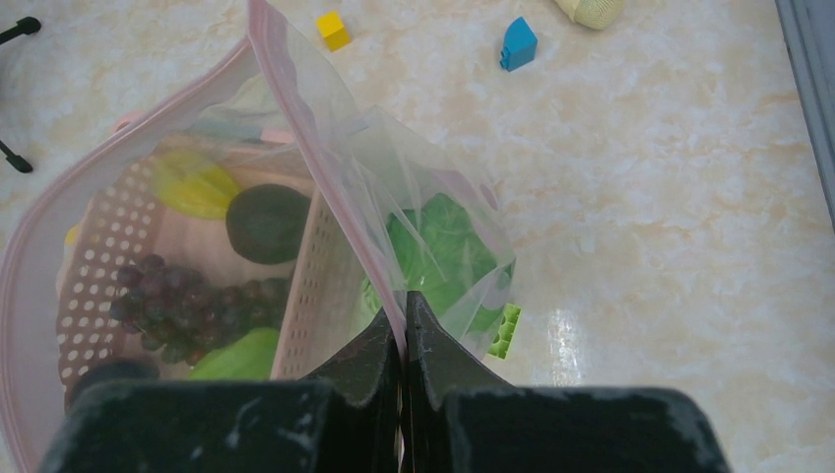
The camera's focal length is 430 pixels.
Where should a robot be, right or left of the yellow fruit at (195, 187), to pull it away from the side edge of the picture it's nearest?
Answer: right
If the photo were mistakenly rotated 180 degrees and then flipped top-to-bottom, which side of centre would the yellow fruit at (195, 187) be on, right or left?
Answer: right
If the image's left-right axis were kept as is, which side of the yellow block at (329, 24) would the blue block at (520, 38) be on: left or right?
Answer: right
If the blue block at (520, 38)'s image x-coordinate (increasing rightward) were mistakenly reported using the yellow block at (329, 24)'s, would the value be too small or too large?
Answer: too small
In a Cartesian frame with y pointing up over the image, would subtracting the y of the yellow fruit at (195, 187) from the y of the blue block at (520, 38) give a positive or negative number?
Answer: positive
